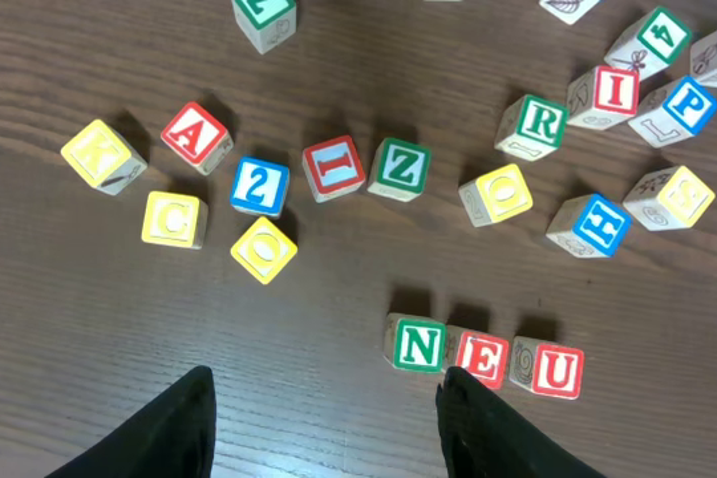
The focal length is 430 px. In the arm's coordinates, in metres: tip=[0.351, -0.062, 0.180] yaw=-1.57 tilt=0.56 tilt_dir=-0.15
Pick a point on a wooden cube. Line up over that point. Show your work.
Wooden cube: at (546, 365)
Where the gripper would land: (294, 317)
Offset right in the image ≈ 0.152 m
Offset up in the image ≈ -0.026 m
Image right, in the arm's axes = (cos(yaw), sin(yaw)) = (cos(-1.57), sin(-1.57)) = (0.001, -1.000)
Image up, in the arm's axes = (-sin(yaw), cos(yaw)) = (1.000, 0.001)
Move = offset right · image right + offset up · image up = 0.152 · (0.001, -1.000) + (-0.026) · (1.000, 0.001) = (-0.026, -0.152) m
Target = tip + move = (0.351, -0.062) + (-0.026, -0.152) = (0.325, -0.214) m
Length of the move = √((-0.026)² + (-0.152)²) = 0.154 m
Lined up to begin with (within 0.02 m)? 0.154 ≥ 0.02, so no
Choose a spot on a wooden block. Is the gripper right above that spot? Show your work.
Wooden block: at (194, 134)
Where the gripper would land: (294, 317)
Offset right in the image ≈ -0.062 m
Offset up in the image ≈ 0.110 m
Image right, in the arm's axes = (cos(yaw), sin(yaw)) = (cos(-1.57), sin(-1.57)) = (0.001, -1.000)
Image up, in the arm's axes = (-sin(yaw), cos(yaw)) = (1.000, 0.001)
Move = offset right · image right + offset up · image up = -0.062 · (0.001, -1.000) + 0.110 · (1.000, 0.001) = (0.110, 0.062) m
Target = tip + move = (0.351, -0.062) + (0.110, 0.062) = (0.461, 0.000) m
Length of the move = √(0.110² + 0.062²) = 0.126 m
Lined up (within 0.02 m)? 0.126 ≥ 0.02, so no
